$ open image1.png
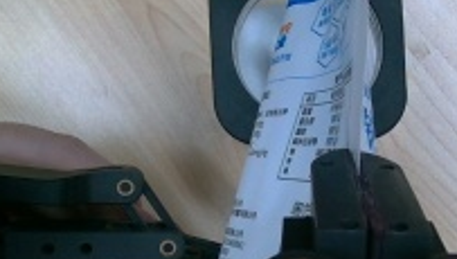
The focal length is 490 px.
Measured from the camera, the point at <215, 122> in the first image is 0.270 m away.
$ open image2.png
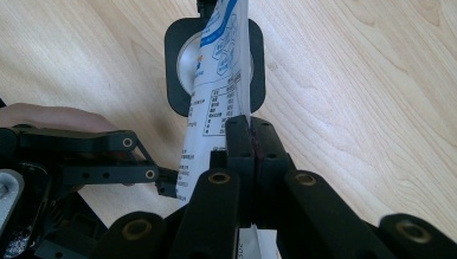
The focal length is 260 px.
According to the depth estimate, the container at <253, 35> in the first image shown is 0.188 m from the camera.
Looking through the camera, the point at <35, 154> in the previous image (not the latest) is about 0.174 m away.
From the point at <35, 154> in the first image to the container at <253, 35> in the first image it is 0.087 m.
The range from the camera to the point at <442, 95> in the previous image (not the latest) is 0.255 m.
